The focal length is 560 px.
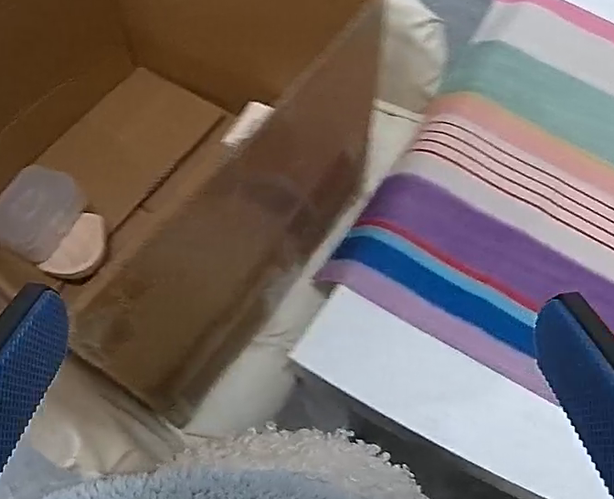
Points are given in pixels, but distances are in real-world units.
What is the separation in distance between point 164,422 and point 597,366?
1.178ft

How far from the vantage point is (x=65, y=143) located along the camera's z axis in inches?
20.78

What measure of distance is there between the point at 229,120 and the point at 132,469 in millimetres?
343

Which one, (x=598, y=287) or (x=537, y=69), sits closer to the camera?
(x=598, y=287)

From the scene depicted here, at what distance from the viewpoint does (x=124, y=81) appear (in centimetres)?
56.5

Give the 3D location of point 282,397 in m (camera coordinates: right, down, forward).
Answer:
(-0.019, 0.121, 0.448)

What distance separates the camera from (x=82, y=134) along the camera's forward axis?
1.747 ft

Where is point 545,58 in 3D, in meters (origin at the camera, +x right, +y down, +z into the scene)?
(0.243, -0.182, 0.507)

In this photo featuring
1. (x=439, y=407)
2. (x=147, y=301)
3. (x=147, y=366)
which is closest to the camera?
(x=147, y=301)

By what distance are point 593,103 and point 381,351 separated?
0.32 metres

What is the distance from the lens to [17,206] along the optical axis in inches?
17.67

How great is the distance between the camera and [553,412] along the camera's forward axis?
0.36 metres

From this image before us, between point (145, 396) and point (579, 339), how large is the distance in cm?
27.4

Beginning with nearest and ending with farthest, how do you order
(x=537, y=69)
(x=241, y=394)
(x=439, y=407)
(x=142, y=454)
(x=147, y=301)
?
(x=147, y=301), (x=142, y=454), (x=439, y=407), (x=241, y=394), (x=537, y=69)

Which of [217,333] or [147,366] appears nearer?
[147,366]

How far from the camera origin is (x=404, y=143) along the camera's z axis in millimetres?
523

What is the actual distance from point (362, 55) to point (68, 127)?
0.35 meters

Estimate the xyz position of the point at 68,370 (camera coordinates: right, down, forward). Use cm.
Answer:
(-15.3, 8.5, 34.1)

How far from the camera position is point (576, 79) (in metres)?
0.49

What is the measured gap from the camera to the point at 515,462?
0.35m

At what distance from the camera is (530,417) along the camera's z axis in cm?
36.2

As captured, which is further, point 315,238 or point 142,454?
point 315,238

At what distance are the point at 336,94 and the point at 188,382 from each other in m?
0.21
